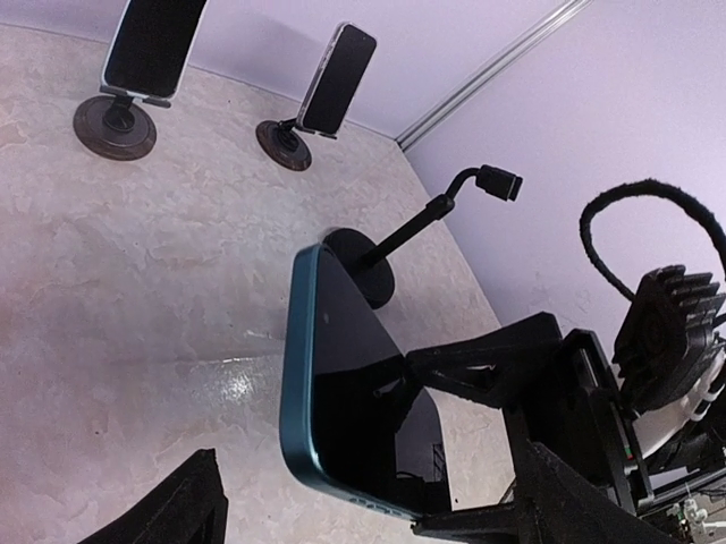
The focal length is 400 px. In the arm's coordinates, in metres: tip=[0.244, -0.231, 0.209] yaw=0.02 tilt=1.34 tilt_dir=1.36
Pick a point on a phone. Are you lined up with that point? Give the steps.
Phone: at (361, 441)
Going straight down, the gripper lands at: (366, 471)
Offset right in the image ≈ -0.002 m
Offset up in the image ≈ 0.009 m
Image right, in the arm's axes = (cos(yaw), sin(yaw)) = (cos(0.02), sin(0.02)) = (1.000, 0.020)
Image up, in the arm's axes = (-sin(yaw), cos(yaw)) = (-0.020, 1.000)
Move = offset right × image right + offset up × image up = -0.002 × (1.000, 0.020) + 0.009 × (-0.020, 1.000) = (-0.002, 0.009) m
New position = tip + move = (0.244, -0.231) + (-0.002, 0.009) = (0.242, -0.222) m
Distance to move = √((-0.002)² + 0.009²) = 0.009 m
Lined up (within 0.02 m)? 0.009 < 0.02, so yes
